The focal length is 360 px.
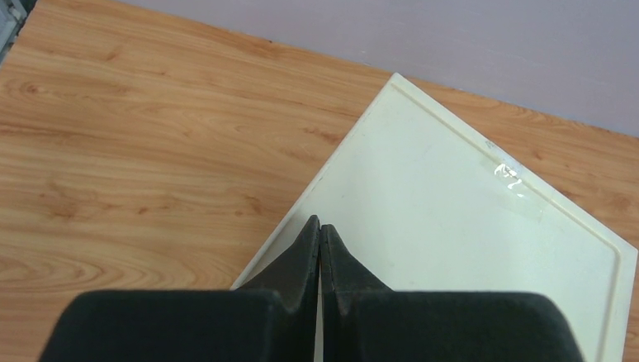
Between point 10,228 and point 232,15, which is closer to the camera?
point 10,228

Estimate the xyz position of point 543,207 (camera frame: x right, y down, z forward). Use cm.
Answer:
(12.3, 1.4, 19.2)

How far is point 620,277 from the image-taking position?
0.19 metres

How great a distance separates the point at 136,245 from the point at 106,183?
0.07 meters

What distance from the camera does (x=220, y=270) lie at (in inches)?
14.26

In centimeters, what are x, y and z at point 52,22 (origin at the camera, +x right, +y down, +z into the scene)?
(-31.3, -18.5, 41.9)

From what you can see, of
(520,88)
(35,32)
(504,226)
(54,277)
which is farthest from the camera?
(520,88)

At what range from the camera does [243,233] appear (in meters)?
0.38

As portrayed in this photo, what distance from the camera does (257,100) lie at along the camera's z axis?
0.45m

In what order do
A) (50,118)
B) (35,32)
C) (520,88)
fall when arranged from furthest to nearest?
(520,88) → (35,32) → (50,118)

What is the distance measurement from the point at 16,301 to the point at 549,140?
0.70 m

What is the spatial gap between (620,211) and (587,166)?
0.08m

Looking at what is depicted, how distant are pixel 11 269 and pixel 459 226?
0.38 m

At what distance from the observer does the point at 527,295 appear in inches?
1.35

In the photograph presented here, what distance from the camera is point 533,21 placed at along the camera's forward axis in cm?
43.4

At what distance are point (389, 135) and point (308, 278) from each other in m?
0.11

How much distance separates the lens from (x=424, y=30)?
1.503ft

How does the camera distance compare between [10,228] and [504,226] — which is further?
[10,228]

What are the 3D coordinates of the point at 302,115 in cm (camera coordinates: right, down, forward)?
(-2.2, -8.4, 46.0)

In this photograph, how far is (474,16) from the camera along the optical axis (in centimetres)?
43.2

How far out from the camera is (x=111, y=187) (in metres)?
0.37

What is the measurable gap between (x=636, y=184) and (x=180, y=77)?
2.369 feet
